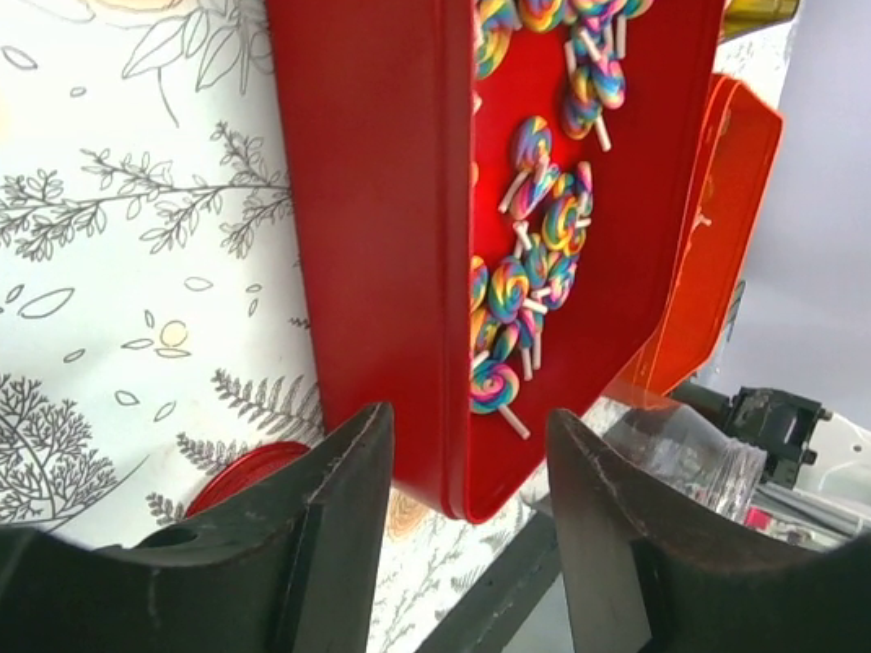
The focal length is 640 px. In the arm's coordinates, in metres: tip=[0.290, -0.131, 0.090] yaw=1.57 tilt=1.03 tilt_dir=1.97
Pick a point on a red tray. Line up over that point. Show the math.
Red tray: pixel (373, 223)
Going straight down, the gripper lands at: (253, 333)
Gap right in the picture ≈ 0.019 m
Gap up in the picture ≈ 0.034 m
Picture right, in the arm's axes = (cos(yaw), sin(yaw)) = (cos(1.57), sin(1.57)) = (0.001, 1.000)
Picture up, in the arm's axes = (-sin(yaw), cos(yaw)) = (-1.000, 0.001)
Move = gap right · picture right + gap up · picture up = 0.019 · (0.001, 1.000) + 0.034 · (-1.000, 0.001) = (-0.034, 0.019) m
New position = tip + move = (0.290, -0.131) + (-0.034, 0.019) = (0.256, -0.112) m
Distance to move = √((-0.034)² + 0.019²) = 0.039 m
Lined up to begin with (within 0.02 m)? 0.039 ≥ 0.02, so no
